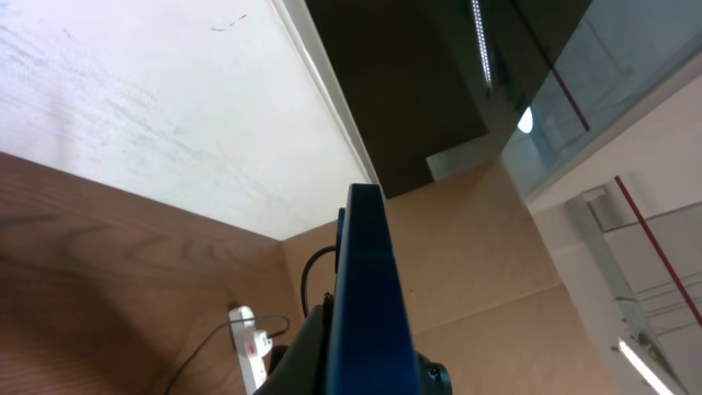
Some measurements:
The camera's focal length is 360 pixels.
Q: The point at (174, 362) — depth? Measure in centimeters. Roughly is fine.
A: The point at (174, 362) sits about 54 centimeters away.
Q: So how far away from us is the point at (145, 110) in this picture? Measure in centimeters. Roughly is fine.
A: It's roughly 41 centimeters from the lens.
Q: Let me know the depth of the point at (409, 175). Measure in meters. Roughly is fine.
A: It's 1.15 meters away.
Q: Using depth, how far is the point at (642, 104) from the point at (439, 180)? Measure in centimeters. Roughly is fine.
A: Close to 90 centimeters.
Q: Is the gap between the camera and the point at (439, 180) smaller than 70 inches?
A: yes
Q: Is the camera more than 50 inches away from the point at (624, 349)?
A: yes
